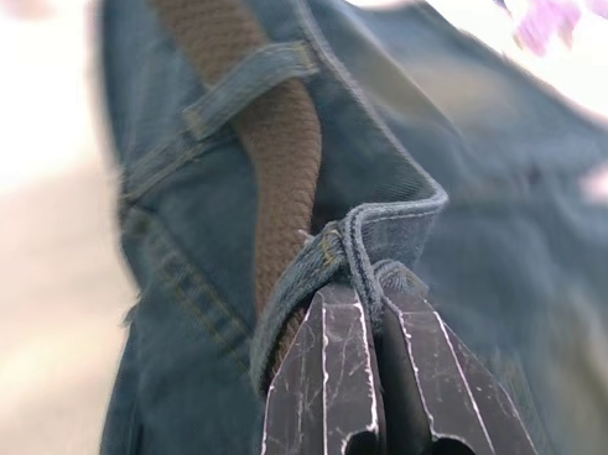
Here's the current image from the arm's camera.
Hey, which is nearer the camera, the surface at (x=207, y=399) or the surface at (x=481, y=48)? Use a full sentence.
Of the surface at (x=207, y=399) and the surface at (x=481, y=48), the one in front from the camera's view is the surface at (x=207, y=399).
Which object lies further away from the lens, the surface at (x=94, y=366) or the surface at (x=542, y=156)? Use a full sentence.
Of the surface at (x=94, y=366) and the surface at (x=542, y=156), the camera is farther from the surface at (x=542, y=156).
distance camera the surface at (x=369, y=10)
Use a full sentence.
Looking through the camera, the surface at (x=369, y=10) is about 47.3 centimeters away.
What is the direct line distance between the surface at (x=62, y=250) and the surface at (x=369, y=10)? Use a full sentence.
The straight-line distance between the surface at (x=62, y=250) and the surface at (x=369, y=10) is 38.3 centimeters.
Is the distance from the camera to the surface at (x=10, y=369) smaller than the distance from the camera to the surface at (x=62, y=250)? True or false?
true
